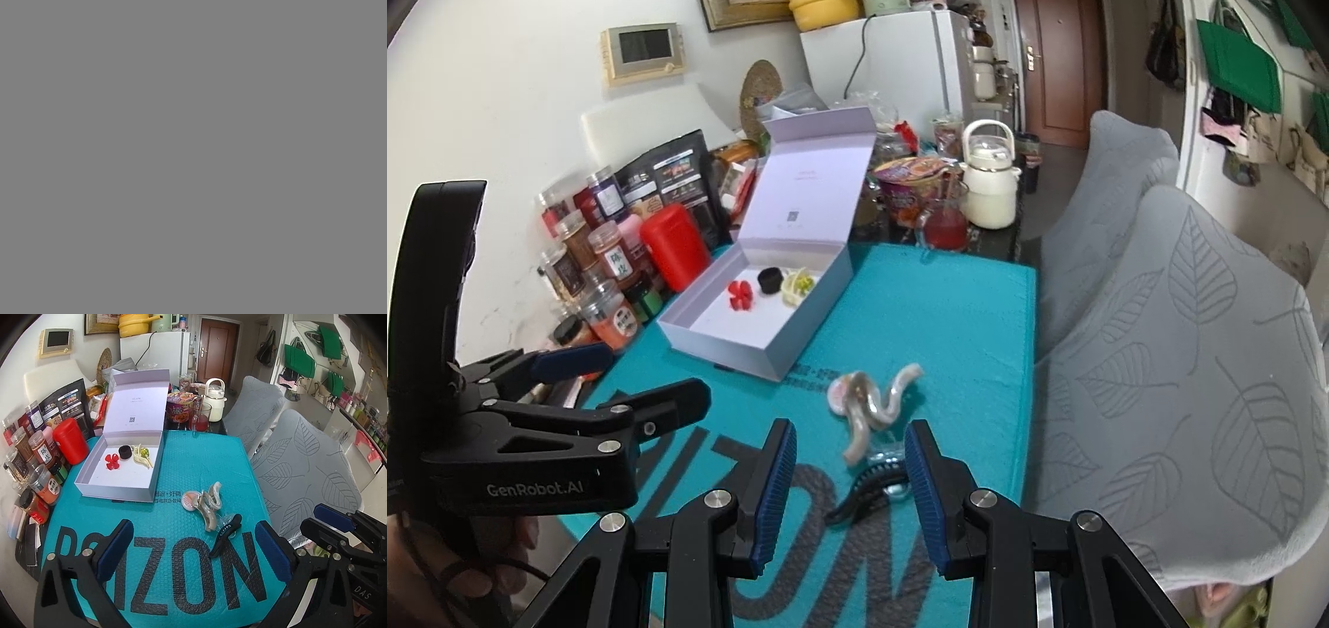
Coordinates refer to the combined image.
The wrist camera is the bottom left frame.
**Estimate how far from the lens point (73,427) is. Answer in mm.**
Depth: 351 millimeters.

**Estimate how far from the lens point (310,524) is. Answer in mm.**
Depth: 99 millimeters.

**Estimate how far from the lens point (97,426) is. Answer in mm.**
Depth: 479 millimeters.

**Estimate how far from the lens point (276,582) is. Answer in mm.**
Depth: 228 millimeters.

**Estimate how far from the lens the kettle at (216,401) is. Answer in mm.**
Depth: 552 millimeters.

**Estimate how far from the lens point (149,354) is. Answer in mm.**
Depth: 753 millimeters.

